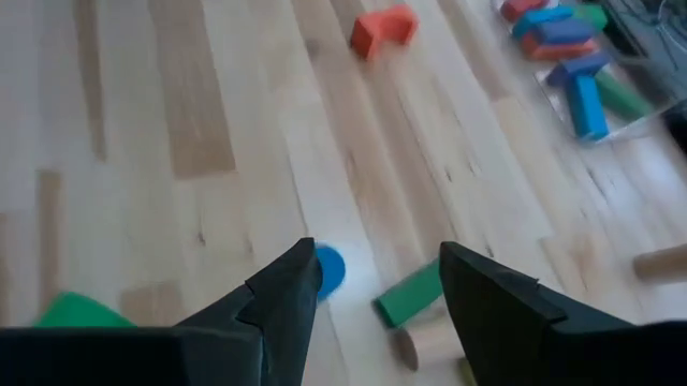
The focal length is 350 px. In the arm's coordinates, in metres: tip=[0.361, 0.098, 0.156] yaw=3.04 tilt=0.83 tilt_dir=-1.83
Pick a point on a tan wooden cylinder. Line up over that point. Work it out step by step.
Tan wooden cylinder: pixel (659, 266)
Where the gripper would land: (327, 316)
Offset right in the picture ≈ 0.290 m
Offset up in the picture ≈ 0.047 m
Picture right, in the arm's axes = (cos(yaw), sin(yaw)) = (cos(3.04), sin(3.04)) = (-0.995, 0.101)
Picture up, in the arm's axes = (-sin(yaw), cos(yaw)) = (-0.101, -0.995)
Move = offset right × picture right + offset up × picture up = 0.290 × (-0.995, 0.101) + 0.047 × (-0.101, -0.995) = (-0.293, -0.017) m
Target = tip + move = (0.361, 0.098) + (-0.293, -0.017) = (0.068, 0.081) m
Length of the move = √((-0.293)² + (-0.017)²) = 0.293 m
Already lined up (within 0.02 m)? 0.293 ≥ 0.02, so no
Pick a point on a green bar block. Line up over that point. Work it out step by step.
Green bar block: pixel (411, 295)
Where the gripper would land: (327, 316)
Offset right in the picture ≈ 0.060 m
Offset up in the picture ≈ 0.015 m
Picture right, in the arm's axes = (cos(yaw), sin(yaw)) = (cos(3.04), sin(3.04)) = (-0.995, 0.101)
Picture up, in the arm's axes = (-sin(yaw), cos(yaw)) = (-0.101, -0.995)
Move = offset right × picture right + offset up × picture up = 0.060 × (-0.995, 0.101) + 0.015 × (-0.101, -0.995) = (-0.061, -0.009) m
Target = tip + move = (0.361, 0.098) + (-0.061, -0.009) = (0.300, 0.089) m
Length of the move = √((-0.061)² + (-0.009)²) = 0.062 m
Already lined up (within 0.02 m)? 0.062 ≥ 0.02, so no
